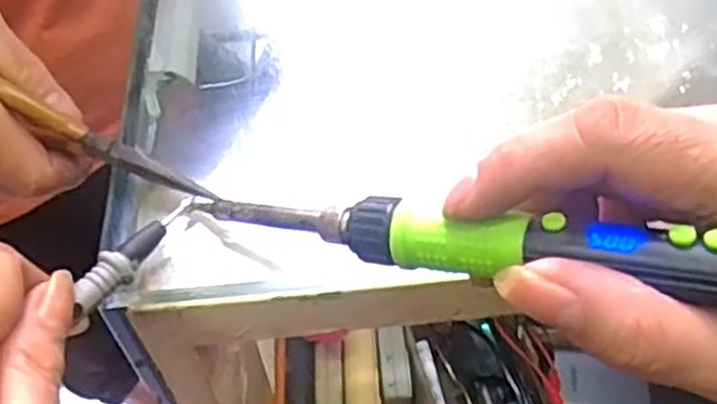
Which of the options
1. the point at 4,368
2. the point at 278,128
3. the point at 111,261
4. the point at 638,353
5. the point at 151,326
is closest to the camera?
the point at 638,353

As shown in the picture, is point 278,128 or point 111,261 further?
point 278,128

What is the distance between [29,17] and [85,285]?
0.571 ft

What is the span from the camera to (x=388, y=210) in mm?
231

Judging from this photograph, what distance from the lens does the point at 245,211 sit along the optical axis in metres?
0.266

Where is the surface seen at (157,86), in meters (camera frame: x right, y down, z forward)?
(-0.089, -0.051, 0.341)

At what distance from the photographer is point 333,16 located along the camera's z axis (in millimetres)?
558

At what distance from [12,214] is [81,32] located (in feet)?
0.356

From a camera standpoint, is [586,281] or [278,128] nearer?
[586,281]

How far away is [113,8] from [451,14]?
0.786 ft

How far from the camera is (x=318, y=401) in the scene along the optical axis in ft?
1.824

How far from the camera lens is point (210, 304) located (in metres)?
0.279

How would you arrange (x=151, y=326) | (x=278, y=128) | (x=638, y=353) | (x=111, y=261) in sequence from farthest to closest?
1. (x=278, y=128)
2. (x=151, y=326)
3. (x=111, y=261)
4. (x=638, y=353)

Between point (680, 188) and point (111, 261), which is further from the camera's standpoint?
point (111, 261)

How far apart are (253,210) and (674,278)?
0.137 metres

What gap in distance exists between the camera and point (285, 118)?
0.532 meters

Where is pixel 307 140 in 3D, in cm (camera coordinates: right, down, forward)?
(-3.5, -4.2, 52.6)

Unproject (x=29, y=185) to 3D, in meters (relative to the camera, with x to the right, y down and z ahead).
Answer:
(-0.127, -0.006, 0.297)

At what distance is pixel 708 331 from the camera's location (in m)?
0.192

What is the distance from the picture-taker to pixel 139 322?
0.283 m

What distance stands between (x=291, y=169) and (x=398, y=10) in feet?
0.476

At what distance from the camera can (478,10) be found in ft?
1.740

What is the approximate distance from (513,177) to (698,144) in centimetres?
4.5
